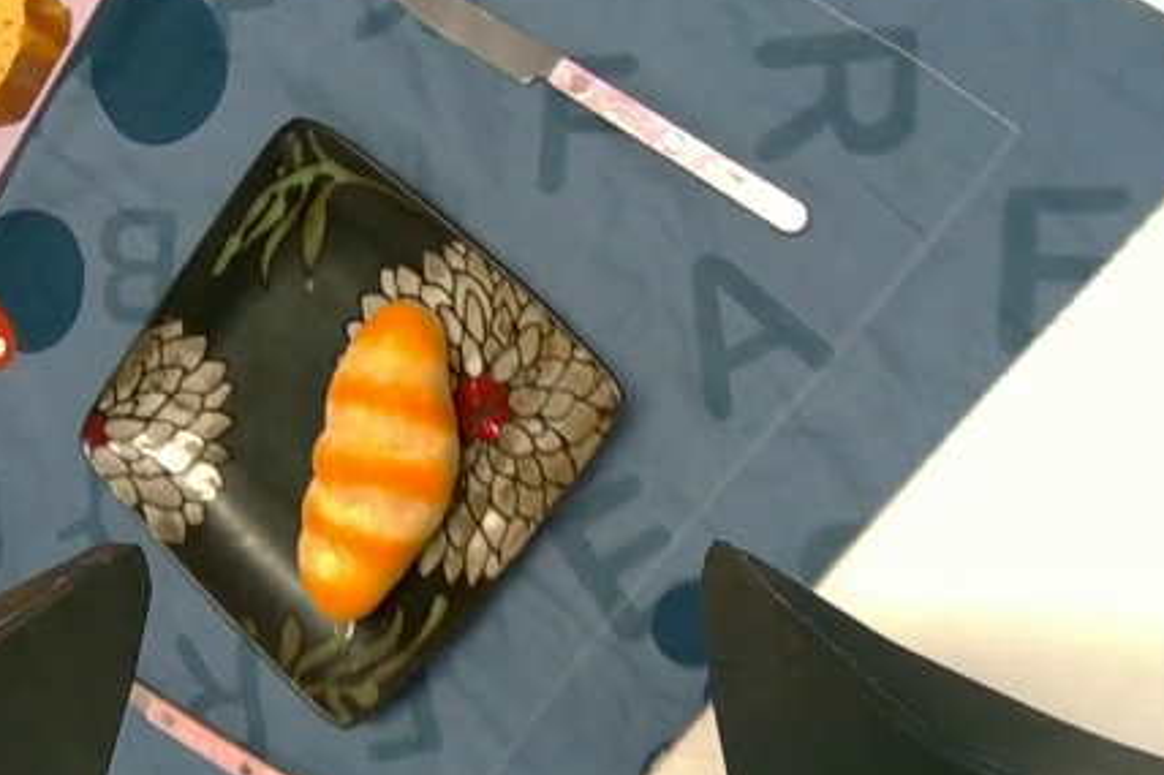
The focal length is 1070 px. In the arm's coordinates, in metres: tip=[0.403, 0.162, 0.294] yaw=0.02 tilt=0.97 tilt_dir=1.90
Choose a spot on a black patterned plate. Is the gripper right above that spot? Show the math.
Black patterned plate: pixel (202, 431)
Where the gripper would land: (741, 514)
Offset right in the image ≈ -0.236 m
Offset up in the image ≈ 0.032 m
Image right, in the arm's axes = (cos(yaw), sin(yaw)) = (cos(0.02), sin(0.02)) = (1.000, 0.020)
Image up, in the arm's axes = (-sin(yaw), cos(yaw)) = (-0.020, 1.000)
Move = offset right × image right + offset up × image up = -0.236 × (1.000, 0.020) + 0.032 × (-0.020, 1.000) = (-0.237, 0.027) m
New position = tip + move = (0.403, 0.162) + (-0.237, 0.027) = (0.166, 0.189) m
Distance to move = √((-0.237)² + 0.027²) = 0.239 m
Lined up (within 0.02 m)? 0.239 ≥ 0.02, so no
